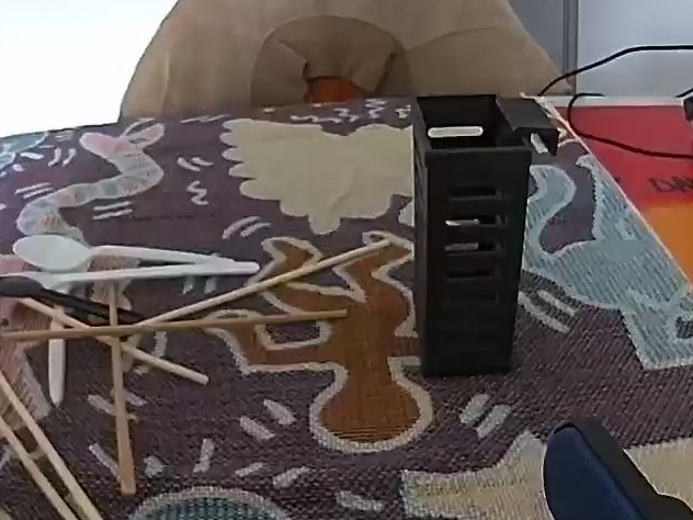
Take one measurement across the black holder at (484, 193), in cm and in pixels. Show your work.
Physical size ≈ 14.0 cm
Edge pixels: (486, 94), (486, 372)
Size in pixels = 372 − 94 = 278 px
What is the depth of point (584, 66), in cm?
173.6
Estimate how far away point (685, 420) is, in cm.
26.5
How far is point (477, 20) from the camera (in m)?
0.75
